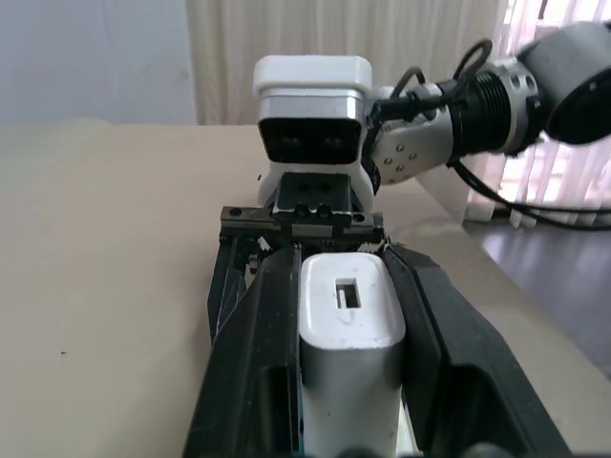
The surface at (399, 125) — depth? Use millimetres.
Approx. 255 mm.
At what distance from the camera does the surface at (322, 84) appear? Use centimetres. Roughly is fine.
Approx. 14 cm.
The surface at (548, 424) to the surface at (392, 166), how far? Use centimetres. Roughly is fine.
Approx. 23 cm.
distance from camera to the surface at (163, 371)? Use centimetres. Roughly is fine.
Approx. 19 cm.
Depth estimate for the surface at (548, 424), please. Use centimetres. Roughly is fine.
Approx. 6 cm.
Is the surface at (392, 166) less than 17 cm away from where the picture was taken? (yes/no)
No.
